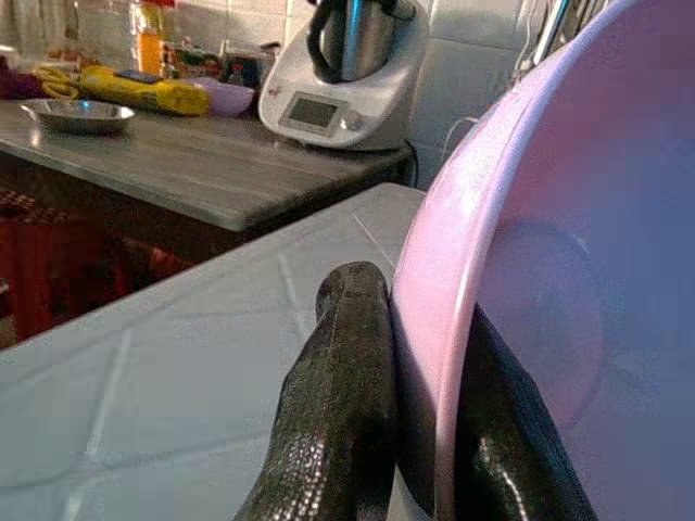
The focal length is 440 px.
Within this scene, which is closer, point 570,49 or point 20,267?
point 570,49

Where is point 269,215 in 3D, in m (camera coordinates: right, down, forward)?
(-0.089, -0.045, 0.514)

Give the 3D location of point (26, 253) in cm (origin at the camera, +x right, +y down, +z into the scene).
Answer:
(-66.0, -0.1, 90.8)

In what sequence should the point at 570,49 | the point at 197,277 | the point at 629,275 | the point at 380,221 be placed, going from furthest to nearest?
the point at 380,221, the point at 197,277, the point at 629,275, the point at 570,49

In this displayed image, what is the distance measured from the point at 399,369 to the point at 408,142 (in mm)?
995

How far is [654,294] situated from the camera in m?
0.141

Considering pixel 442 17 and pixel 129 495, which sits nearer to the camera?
pixel 129 495

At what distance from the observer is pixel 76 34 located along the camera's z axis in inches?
52.91

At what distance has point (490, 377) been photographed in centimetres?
6.2

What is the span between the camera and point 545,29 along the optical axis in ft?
1.988

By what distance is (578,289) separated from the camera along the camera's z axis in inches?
5.42

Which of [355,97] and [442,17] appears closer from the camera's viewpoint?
[355,97]

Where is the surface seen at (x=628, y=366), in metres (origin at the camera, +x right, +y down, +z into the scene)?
(0.093, 0.037, 0.144)

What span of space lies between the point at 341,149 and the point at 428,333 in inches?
32.94

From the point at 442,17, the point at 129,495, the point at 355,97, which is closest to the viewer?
the point at 129,495

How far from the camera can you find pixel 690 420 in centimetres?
14.1

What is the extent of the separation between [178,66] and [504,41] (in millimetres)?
765

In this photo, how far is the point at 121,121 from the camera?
2.325ft

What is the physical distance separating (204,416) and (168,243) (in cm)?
37.9

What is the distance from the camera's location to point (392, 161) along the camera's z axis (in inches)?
35.58

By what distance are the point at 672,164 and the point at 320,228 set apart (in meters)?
0.373

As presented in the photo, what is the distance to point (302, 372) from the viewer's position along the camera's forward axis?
66 mm

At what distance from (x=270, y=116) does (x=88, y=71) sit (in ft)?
1.403
